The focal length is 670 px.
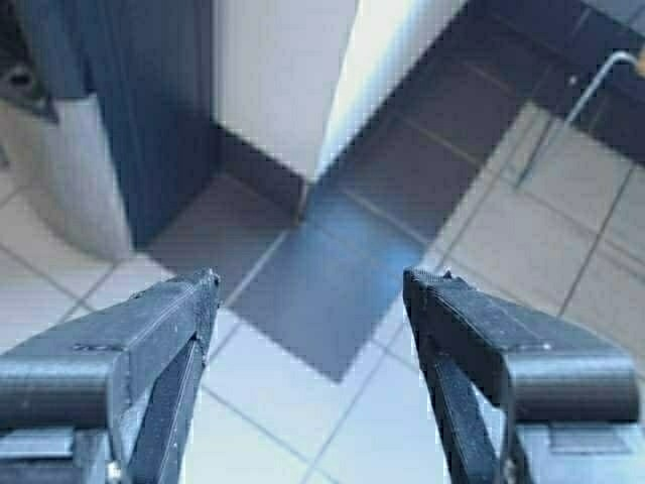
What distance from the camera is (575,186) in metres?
1.640

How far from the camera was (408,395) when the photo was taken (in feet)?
4.531

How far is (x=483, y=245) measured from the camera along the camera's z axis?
60.61 inches

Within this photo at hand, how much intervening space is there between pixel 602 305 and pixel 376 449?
0.623 metres

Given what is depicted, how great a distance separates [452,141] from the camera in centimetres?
163.9

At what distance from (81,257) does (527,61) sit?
1.223 metres

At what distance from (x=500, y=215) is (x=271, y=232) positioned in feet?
1.773

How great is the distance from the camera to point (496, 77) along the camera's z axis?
5.676ft

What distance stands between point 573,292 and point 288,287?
64.9cm

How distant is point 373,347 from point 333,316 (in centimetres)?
10.7

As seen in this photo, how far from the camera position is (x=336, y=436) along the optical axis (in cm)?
133.2

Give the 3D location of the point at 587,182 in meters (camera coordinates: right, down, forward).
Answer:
(0.645, -0.192, 1.647)

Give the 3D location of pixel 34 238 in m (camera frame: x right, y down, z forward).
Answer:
(-0.605, -0.045, 1.405)

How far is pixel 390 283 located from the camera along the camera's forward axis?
4.810ft

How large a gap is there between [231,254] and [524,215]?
0.693m

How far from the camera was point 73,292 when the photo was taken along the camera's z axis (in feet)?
4.501

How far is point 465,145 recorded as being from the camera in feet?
5.369

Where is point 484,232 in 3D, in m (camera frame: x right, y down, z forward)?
(0.371, -0.064, 1.554)
